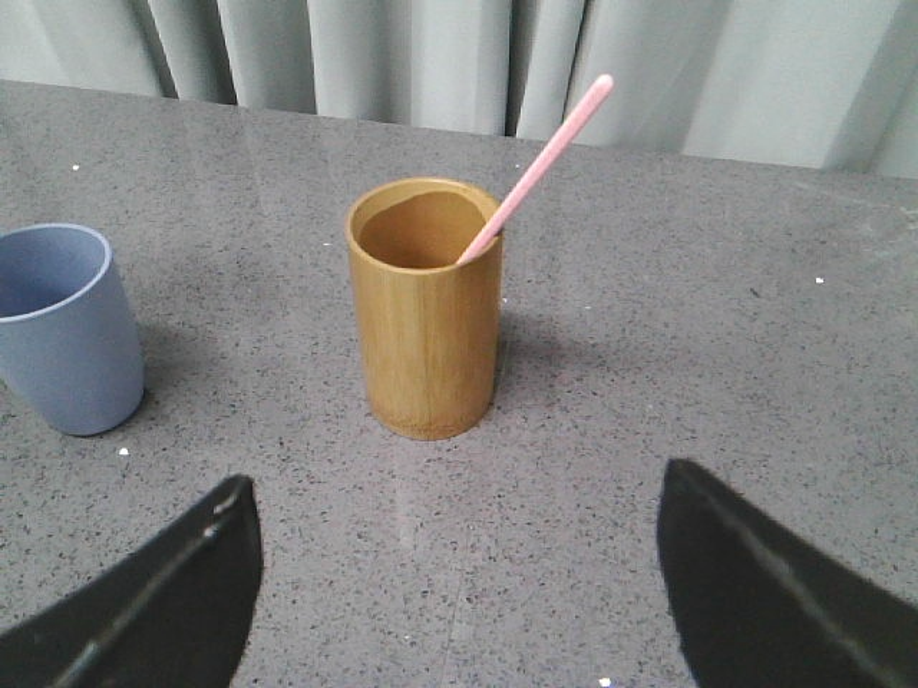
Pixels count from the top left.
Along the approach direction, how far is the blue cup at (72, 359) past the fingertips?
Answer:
Depth-wise, along the approach, the blue cup at (72, 359) lies in front of the fingers by 23.0 centimeters.
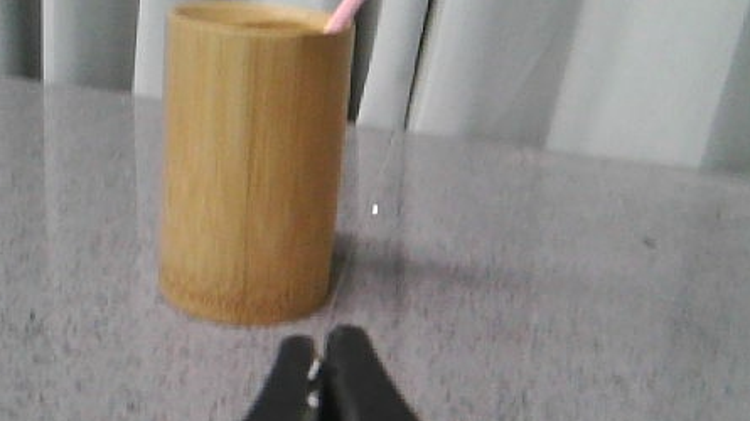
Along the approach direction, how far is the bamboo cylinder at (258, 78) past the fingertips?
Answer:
Depth-wise, along the approach, the bamboo cylinder at (258, 78) lies in front of the fingers by 21.1 centimeters.
